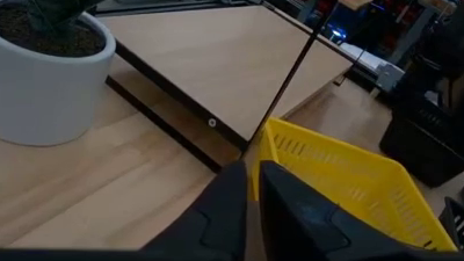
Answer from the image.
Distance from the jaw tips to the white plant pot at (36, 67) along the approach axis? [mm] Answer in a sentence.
The remaining forward travel before the fingers are even with the white plant pot at (36, 67) is 133 mm.
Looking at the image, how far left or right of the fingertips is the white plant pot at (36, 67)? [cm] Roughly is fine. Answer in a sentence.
With respect to the gripper tips, the lateral displacement of the white plant pot at (36, 67) is 13 cm left.
